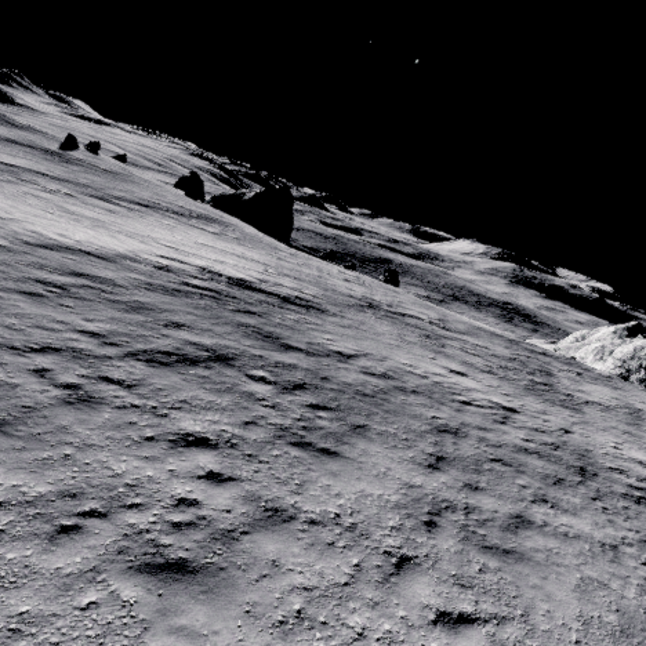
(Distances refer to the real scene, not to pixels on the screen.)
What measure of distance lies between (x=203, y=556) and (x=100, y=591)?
1242mm

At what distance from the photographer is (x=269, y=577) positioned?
19.8ft

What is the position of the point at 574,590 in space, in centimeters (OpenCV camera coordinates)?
(454, 479, 774)

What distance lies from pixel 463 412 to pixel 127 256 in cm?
1467

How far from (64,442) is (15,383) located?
194cm

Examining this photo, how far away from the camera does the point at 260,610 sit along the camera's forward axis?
553 cm

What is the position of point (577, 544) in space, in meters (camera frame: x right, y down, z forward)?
(5.46, 4.73, 9.18)

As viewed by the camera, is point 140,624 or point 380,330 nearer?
point 140,624

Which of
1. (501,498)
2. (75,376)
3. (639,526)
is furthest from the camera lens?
(639,526)

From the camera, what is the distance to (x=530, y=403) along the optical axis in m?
18.2

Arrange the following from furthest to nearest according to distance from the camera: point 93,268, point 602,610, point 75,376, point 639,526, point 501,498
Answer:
point 93,268 > point 639,526 > point 501,498 > point 75,376 > point 602,610

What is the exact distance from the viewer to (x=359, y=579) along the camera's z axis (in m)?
6.47

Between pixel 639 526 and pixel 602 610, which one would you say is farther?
pixel 639 526

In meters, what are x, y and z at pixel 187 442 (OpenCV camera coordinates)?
(-2.42, 2.15, 8.24)

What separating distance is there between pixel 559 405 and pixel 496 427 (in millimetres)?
7257

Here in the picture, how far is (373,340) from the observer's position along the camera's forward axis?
19.5m

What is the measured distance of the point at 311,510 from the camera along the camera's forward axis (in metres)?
7.56

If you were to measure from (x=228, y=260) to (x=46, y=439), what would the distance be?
1892cm

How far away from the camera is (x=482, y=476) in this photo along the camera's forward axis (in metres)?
10.7

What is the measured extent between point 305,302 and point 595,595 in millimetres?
16315

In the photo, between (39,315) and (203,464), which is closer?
(203,464)

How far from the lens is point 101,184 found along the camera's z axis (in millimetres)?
36376

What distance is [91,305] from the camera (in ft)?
41.7
